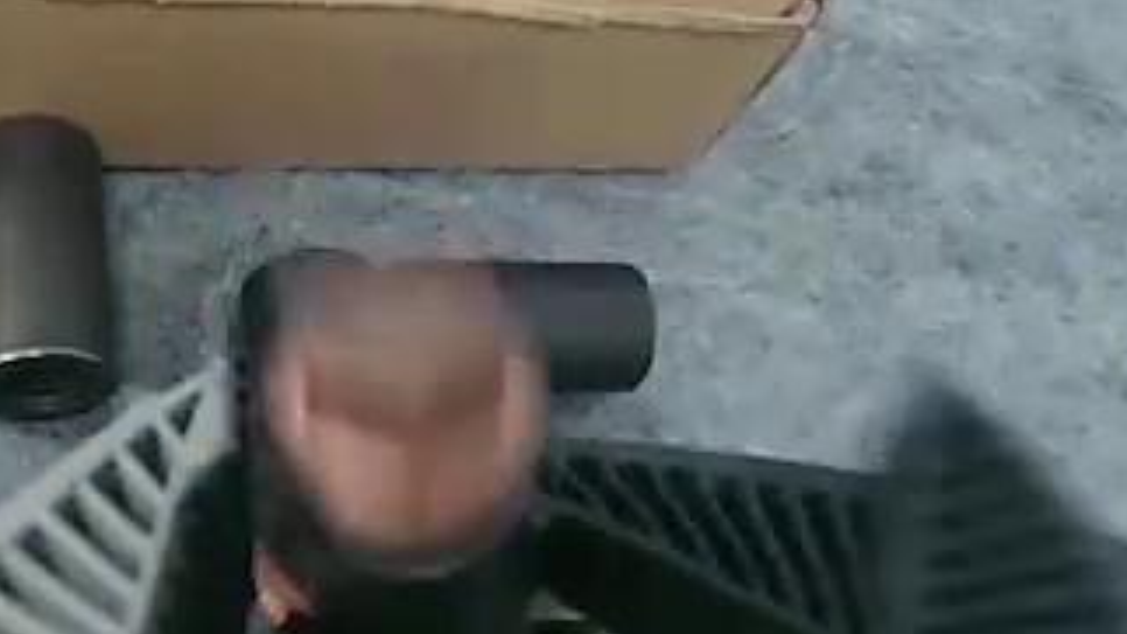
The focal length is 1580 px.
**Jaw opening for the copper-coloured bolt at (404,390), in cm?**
Approximately 2.1 cm.

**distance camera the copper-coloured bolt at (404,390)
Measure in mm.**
Approximately 114 mm.

